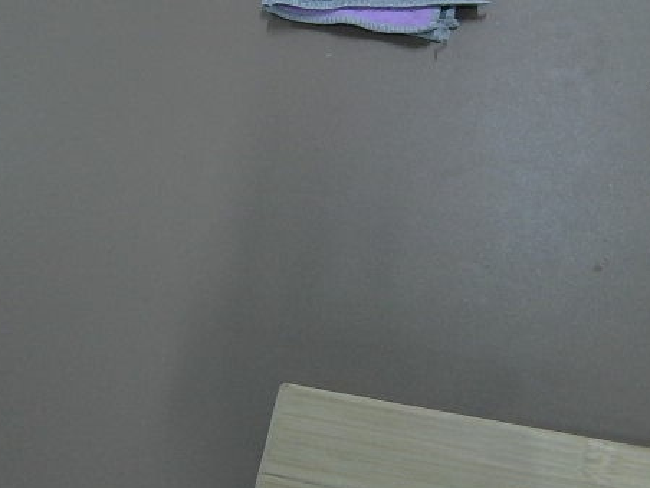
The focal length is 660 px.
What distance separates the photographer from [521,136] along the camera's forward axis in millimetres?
370

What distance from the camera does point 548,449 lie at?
0.931 ft

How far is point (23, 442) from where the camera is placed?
0.333 m

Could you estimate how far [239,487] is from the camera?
311mm

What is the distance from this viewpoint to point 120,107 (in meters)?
0.413

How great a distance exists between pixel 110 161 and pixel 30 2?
152mm

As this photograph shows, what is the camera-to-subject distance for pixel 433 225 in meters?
0.354

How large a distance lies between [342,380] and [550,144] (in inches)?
6.83

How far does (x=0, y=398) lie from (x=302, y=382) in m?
0.155

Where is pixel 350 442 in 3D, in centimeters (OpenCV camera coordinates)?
(1.1, 8.8, 29.6)

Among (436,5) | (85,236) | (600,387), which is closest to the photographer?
(600,387)

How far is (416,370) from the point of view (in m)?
0.323

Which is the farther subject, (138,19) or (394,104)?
(138,19)

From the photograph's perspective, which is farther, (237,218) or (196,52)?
(196,52)

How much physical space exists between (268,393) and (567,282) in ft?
0.523

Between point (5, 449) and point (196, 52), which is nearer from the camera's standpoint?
point (5, 449)

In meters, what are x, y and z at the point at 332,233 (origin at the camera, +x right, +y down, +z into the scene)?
(0.004, -0.005, 0.360)

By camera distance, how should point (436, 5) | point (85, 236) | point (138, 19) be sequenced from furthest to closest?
point (138, 19) → point (436, 5) → point (85, 236)

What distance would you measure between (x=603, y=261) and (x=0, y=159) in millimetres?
350

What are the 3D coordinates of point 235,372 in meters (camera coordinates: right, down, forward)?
(-0.045, 0.064, 0.334)

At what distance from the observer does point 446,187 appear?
0.363 metres

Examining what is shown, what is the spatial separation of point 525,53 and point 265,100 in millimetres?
158

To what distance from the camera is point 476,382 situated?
31.7cm
